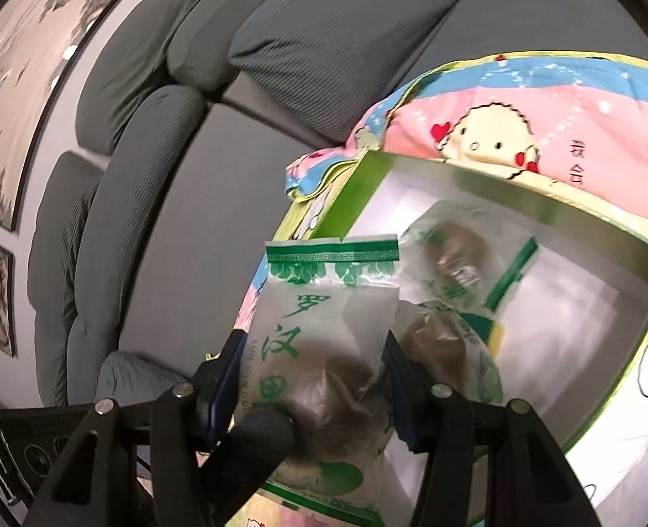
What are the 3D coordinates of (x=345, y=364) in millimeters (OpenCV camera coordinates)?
(8, 35, 91)

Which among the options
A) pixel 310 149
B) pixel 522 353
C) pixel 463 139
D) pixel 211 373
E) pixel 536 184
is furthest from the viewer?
pixel 310 149

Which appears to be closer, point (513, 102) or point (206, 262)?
point (513, 102)

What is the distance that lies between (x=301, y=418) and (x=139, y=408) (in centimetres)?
5.3

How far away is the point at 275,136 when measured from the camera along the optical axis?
60.2 centimetres

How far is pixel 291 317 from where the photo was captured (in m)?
0.11

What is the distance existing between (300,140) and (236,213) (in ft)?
0.75

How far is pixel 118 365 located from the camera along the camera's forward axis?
1.825 feet

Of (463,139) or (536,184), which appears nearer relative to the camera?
(536,184)

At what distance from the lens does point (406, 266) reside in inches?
7.59

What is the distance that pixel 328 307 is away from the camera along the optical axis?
10.8cm

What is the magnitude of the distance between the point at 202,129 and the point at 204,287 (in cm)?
39.6

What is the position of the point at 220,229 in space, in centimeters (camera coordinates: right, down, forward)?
(-24.6, -8.1, 63.5)

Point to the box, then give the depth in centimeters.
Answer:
(516, 196), 12.5 centimeters

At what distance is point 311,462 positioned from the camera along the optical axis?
7.9 centimetres

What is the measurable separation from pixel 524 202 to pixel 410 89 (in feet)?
1.04

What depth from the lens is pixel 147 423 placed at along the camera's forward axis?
60 millimetres

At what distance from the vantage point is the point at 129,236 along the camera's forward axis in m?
0.56

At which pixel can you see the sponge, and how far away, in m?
[493,328], 0.140 m

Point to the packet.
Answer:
(324, 333)
